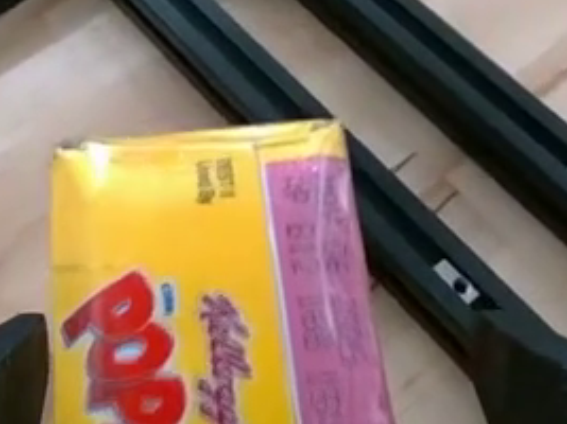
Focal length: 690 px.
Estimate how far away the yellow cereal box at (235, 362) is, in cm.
8.5
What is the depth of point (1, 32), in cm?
25.9
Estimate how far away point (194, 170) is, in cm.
9.6
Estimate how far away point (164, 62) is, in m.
0.250
